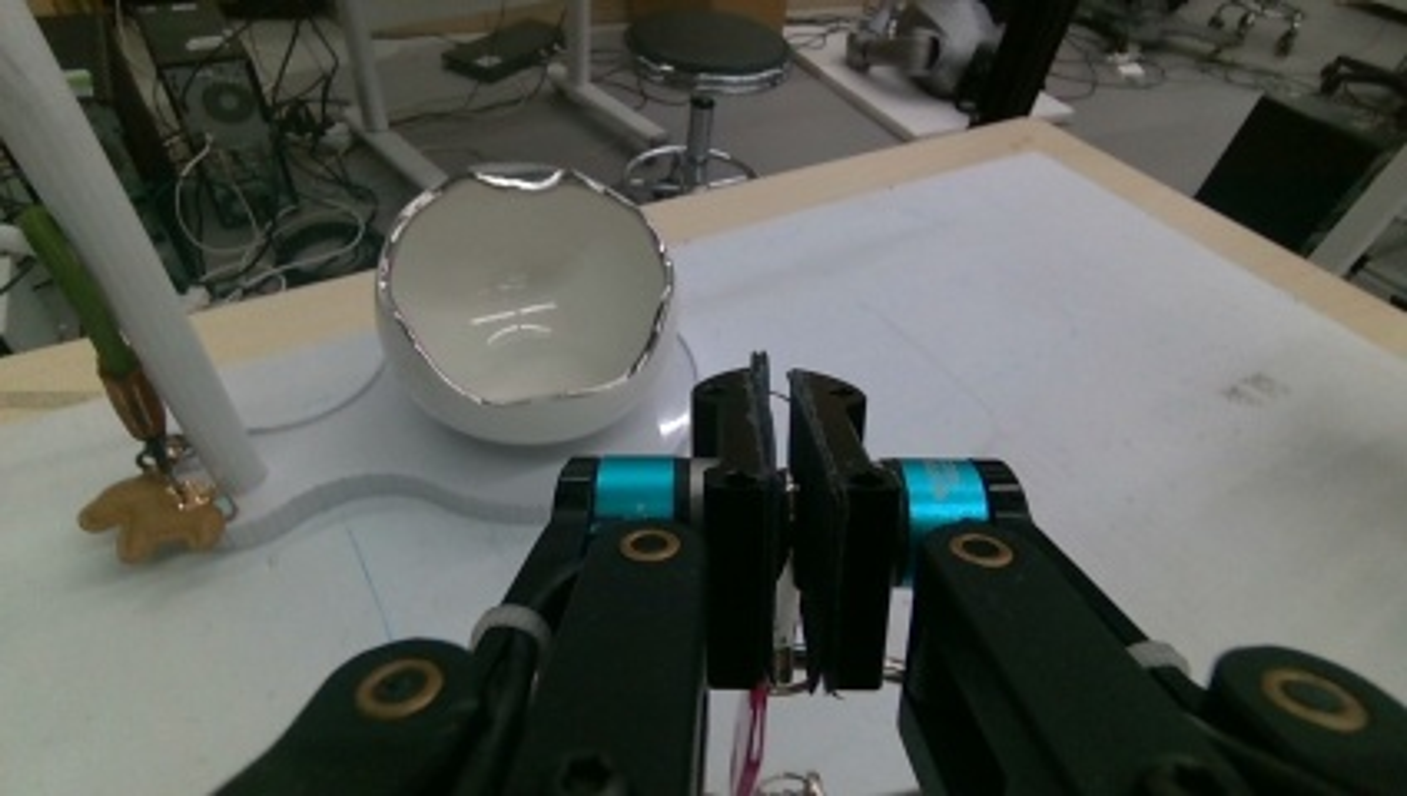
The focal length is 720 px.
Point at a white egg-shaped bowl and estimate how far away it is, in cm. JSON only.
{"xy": [522, 316], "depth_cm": 37.8}
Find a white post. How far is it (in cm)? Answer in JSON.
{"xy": [124, 283], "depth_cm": 23.5}
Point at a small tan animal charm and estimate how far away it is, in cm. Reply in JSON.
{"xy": [150, 519], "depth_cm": 29.2}
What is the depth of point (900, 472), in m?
0.086
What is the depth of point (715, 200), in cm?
59.7
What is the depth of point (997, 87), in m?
1.415
